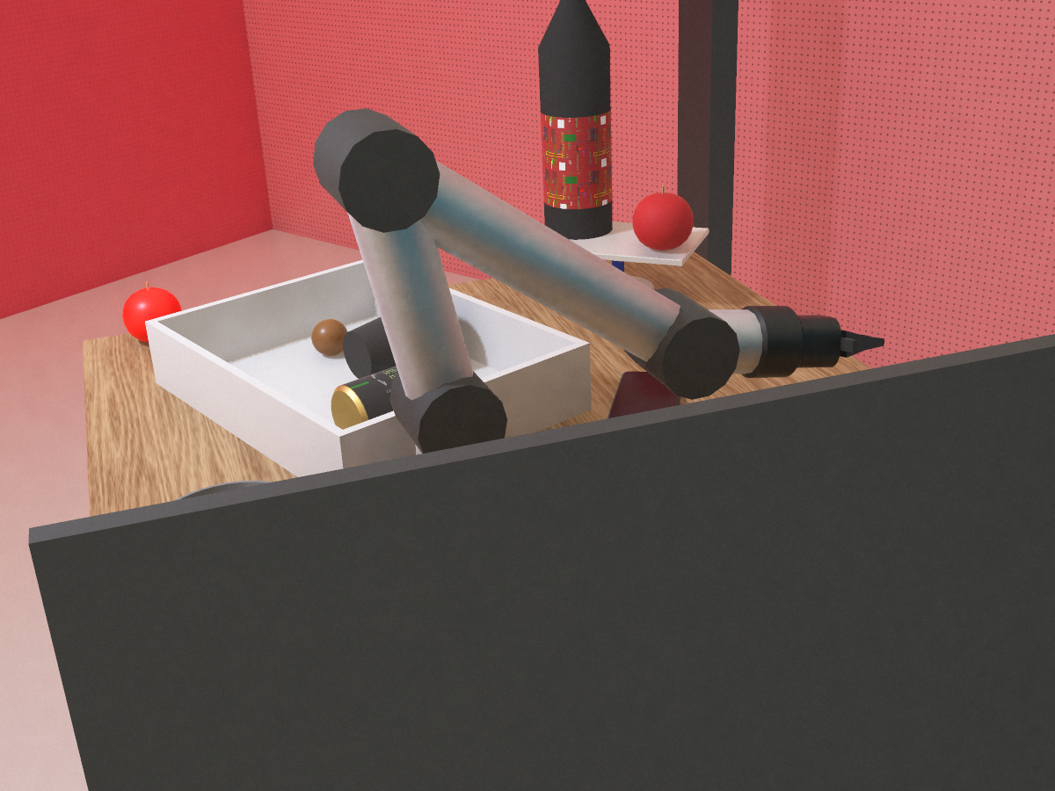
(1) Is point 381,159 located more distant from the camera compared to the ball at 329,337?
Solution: No.
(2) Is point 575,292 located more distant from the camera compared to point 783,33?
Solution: No.
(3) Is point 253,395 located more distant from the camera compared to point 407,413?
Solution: Yes.
